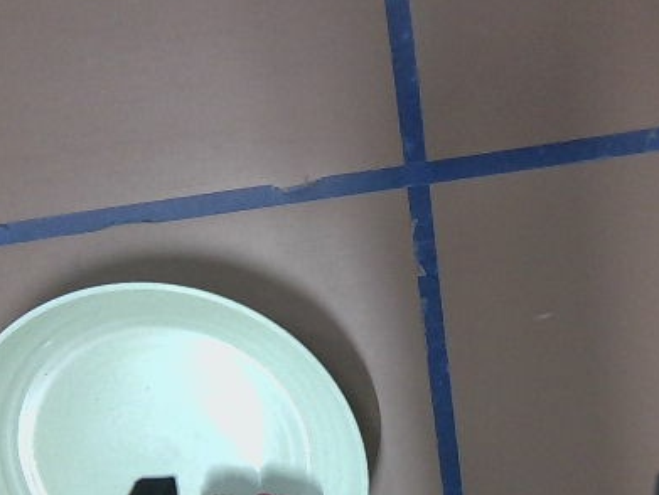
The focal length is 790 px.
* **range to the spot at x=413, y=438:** 0.38m
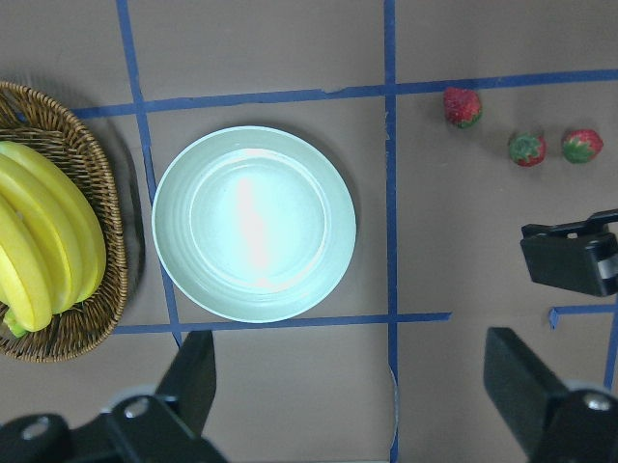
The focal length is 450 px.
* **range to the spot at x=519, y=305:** 0.48m
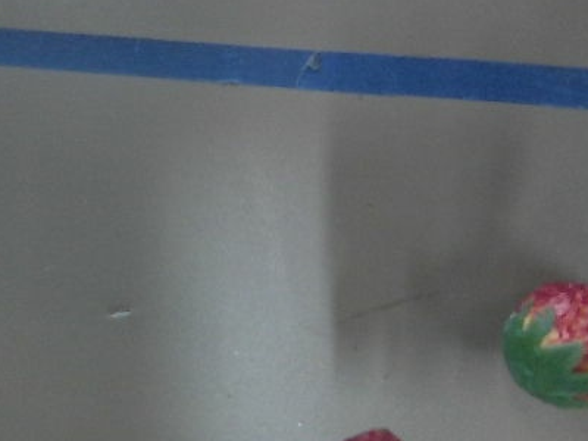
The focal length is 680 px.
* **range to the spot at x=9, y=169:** 0.19m
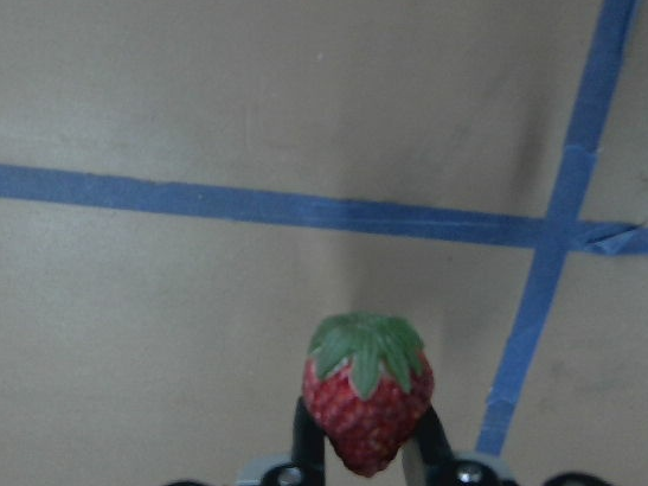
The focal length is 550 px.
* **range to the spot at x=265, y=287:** 0.20m
